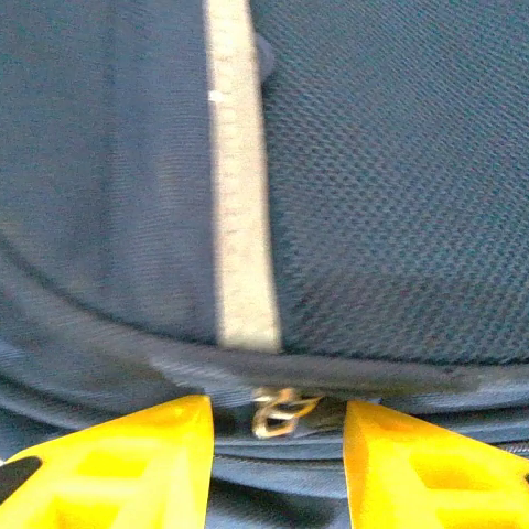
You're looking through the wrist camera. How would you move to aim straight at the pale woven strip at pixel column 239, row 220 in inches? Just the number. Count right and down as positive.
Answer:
[-0.2, -1.6]
